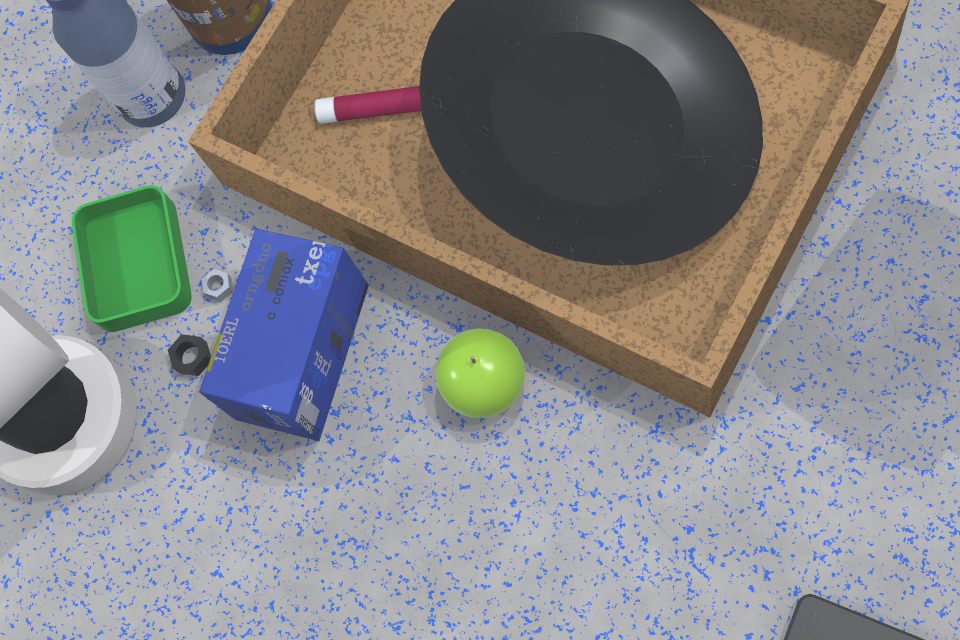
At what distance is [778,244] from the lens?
867 millimetres

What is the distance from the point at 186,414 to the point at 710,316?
1.228ft

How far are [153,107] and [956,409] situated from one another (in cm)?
61.2

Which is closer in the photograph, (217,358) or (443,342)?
(217,358)

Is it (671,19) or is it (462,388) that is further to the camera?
(671,19)

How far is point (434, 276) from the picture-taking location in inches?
37.32

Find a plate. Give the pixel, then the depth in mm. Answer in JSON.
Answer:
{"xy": [593, 123], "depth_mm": 960}

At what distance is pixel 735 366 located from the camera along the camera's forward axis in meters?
0.921

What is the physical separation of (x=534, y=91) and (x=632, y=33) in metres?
0.093

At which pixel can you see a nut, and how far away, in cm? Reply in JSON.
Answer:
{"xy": [182, 347], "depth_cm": 98.1}

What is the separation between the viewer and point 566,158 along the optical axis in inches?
37.20

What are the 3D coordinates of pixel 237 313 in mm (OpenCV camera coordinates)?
(-161, -4, 906)

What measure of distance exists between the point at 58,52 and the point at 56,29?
0.495ft

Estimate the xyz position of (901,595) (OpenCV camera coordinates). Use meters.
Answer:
(0.266, 0.174, 0.862)

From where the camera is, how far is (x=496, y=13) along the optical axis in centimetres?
96.9

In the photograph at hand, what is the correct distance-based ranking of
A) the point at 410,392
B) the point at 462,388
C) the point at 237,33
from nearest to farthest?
the point at 462,388, the point at 410,392, the point at 237,33

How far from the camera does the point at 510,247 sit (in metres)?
0.972

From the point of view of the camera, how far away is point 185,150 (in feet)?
3.409

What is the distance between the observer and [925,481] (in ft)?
2.893
